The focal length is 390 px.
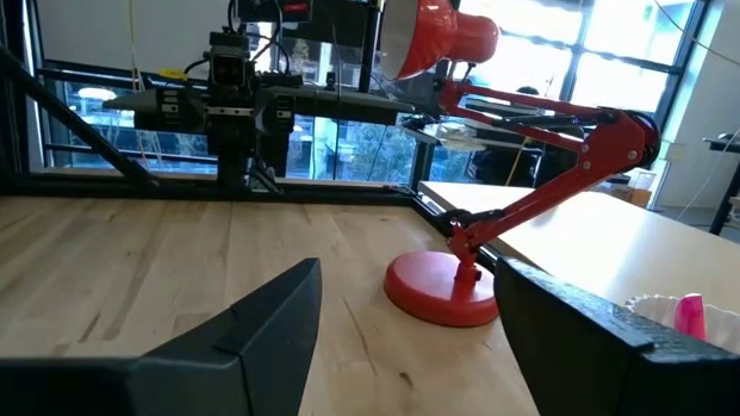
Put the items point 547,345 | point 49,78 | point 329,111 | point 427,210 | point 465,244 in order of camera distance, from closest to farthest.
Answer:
1. point 547,345
2. point 465,244
3. point 427,210
4. point 329,111
5. point 49,78

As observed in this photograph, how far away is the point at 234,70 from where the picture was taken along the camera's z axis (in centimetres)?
55.3

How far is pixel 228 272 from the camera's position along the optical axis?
48.1cm

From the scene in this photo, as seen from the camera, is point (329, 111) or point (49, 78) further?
point (49, 78)

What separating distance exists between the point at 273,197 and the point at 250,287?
0.328 metres

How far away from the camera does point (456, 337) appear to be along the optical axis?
1.338 ft

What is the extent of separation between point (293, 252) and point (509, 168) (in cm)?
240.3

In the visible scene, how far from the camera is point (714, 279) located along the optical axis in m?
0.674

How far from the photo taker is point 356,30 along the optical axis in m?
1.338

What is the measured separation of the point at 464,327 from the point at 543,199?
168mm

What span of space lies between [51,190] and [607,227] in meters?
1.154

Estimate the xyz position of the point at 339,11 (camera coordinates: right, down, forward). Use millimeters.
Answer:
(-104, -658, 1280)

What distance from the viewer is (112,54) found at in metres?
2.461

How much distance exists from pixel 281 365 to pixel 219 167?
0.695m

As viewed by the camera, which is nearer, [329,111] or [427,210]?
[427,210]

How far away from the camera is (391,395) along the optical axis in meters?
0.321

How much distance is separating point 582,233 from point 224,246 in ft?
2.484

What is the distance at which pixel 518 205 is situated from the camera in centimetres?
38.5

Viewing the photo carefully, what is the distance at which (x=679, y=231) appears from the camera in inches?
37.90

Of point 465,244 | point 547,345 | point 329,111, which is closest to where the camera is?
point 547,345

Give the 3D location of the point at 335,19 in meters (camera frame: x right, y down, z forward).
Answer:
(-0.117, -0.634, 1.289)

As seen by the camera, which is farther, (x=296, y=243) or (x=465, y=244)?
(x=296, y=243)

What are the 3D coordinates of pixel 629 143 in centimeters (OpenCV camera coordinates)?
(19.2, -4.8, 28.0)
